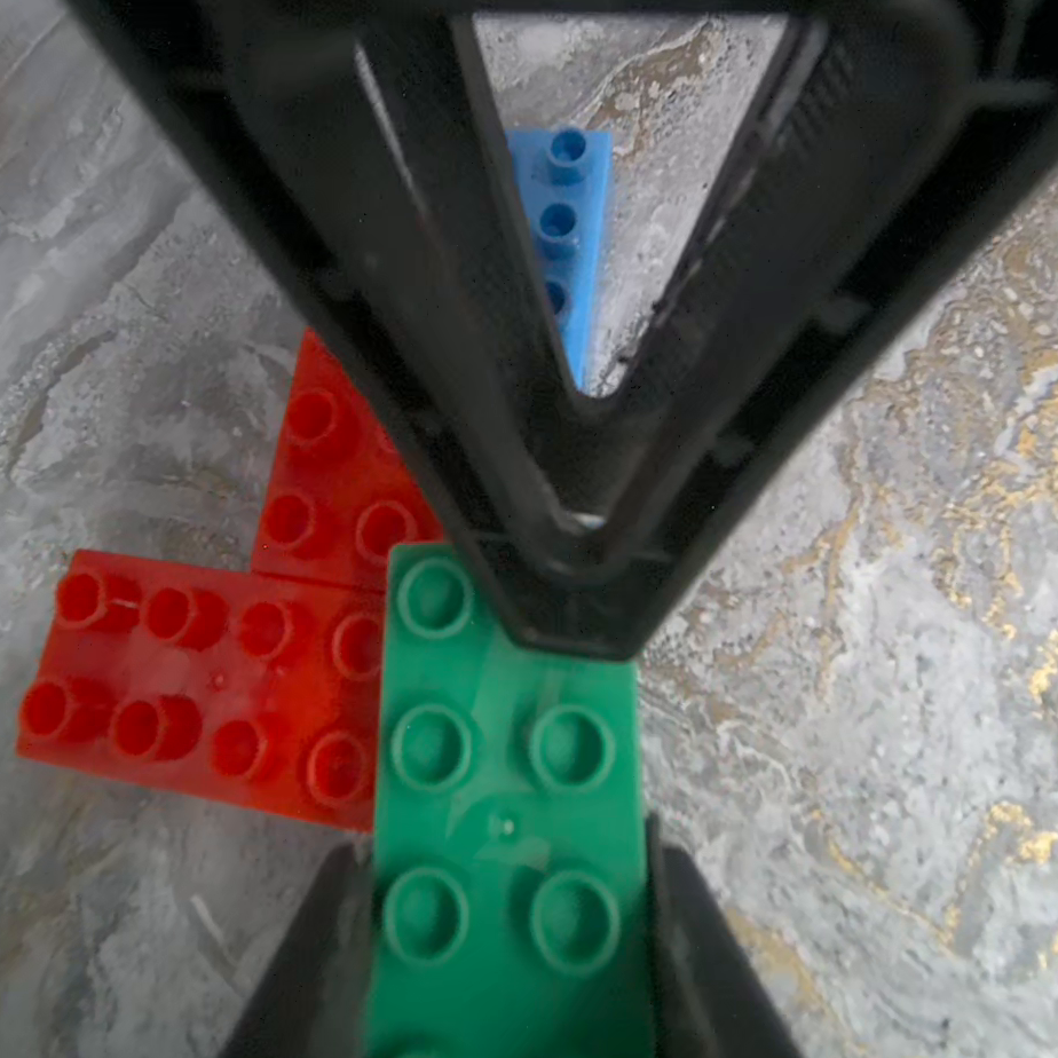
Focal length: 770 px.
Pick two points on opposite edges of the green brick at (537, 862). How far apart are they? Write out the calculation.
True size ≈ 3.0 cm
Edges: (374, 862), (646, 862)
Size in pixels = 646 − 374 = 272 px
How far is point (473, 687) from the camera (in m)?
0.090
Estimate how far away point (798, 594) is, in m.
0.145
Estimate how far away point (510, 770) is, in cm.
8.7
